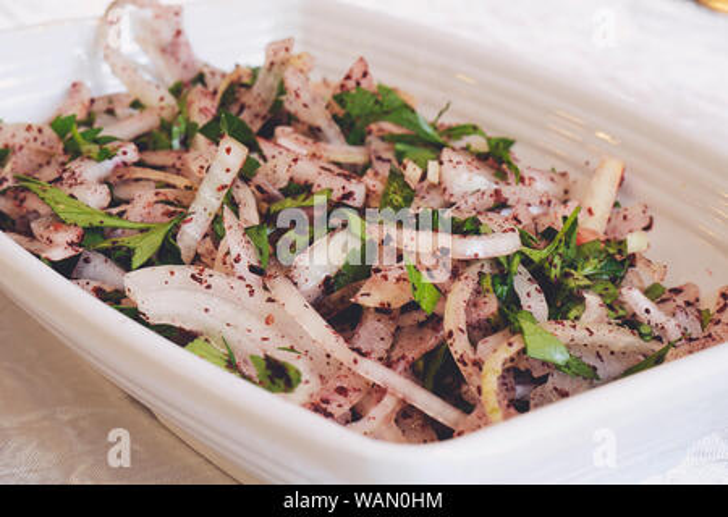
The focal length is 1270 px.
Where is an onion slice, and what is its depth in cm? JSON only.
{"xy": [358, 361], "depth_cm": 31.5}
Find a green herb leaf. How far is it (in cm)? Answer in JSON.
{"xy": [75, 207], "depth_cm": 36.5}
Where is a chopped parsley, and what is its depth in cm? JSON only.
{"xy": [143, 241], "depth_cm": 35.3}
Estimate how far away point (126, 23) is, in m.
0.470
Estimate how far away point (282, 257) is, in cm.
34.7
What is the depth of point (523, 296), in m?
0.332
